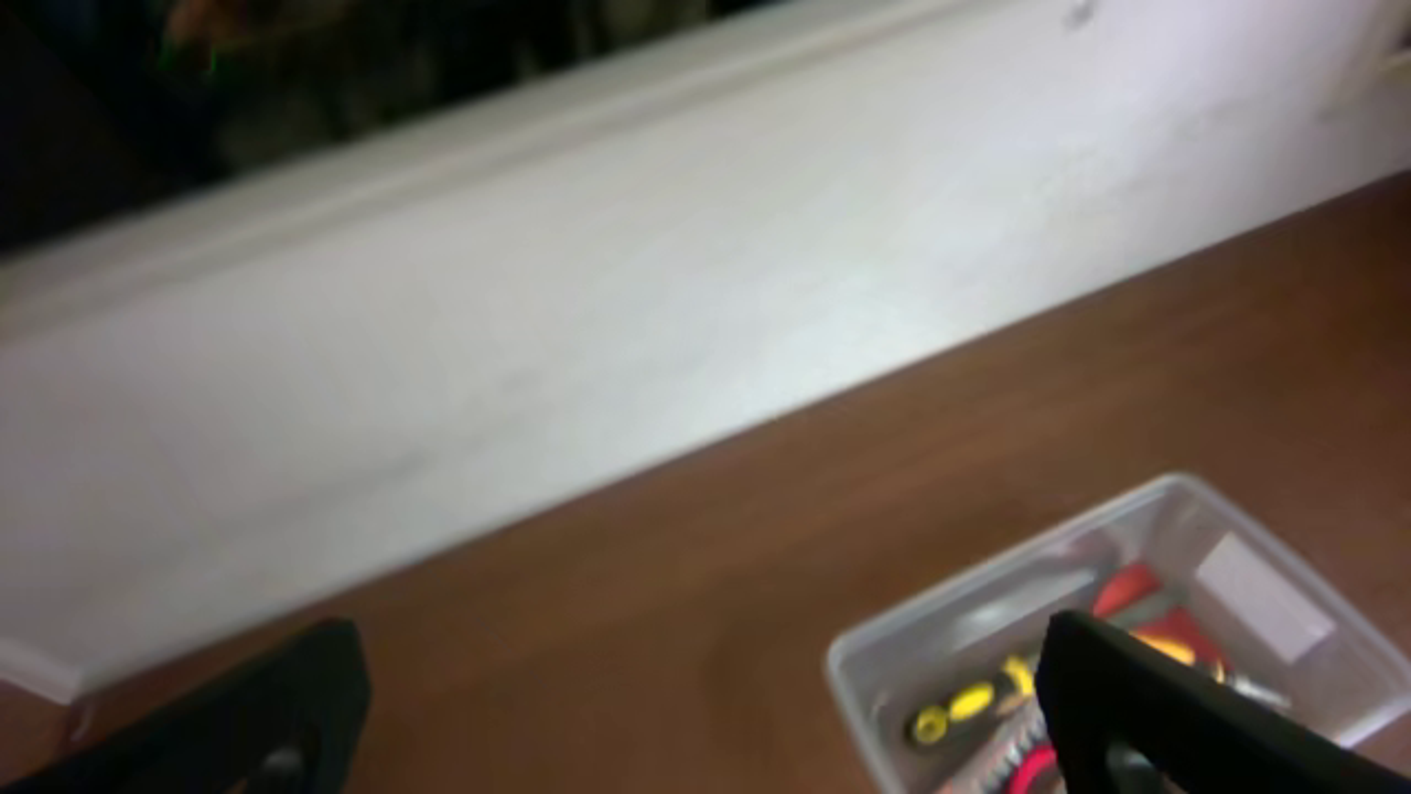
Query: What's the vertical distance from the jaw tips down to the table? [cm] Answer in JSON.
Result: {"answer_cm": 49.7}
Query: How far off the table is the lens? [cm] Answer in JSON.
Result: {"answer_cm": 58.8}
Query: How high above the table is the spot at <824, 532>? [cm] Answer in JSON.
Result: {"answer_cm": 0.0}
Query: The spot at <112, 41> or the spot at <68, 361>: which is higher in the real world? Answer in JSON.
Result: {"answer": "spot at <112, 41>"}
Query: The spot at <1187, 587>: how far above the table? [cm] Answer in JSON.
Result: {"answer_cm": 2.0}
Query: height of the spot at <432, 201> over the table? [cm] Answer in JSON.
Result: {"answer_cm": 35.4}
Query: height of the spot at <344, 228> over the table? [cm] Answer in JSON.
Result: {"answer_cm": 35.6}
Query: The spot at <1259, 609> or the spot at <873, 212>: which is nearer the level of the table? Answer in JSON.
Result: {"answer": "spot at <1259, 609>"}
